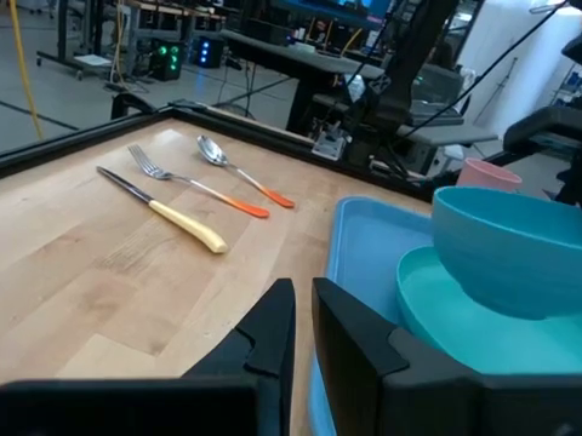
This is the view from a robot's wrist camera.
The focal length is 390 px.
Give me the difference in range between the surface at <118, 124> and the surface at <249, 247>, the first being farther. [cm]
18.5
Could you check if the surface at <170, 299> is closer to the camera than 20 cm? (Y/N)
N
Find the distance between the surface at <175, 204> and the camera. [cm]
48.0
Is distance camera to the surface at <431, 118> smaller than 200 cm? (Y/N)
Y
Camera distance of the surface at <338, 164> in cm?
77.0
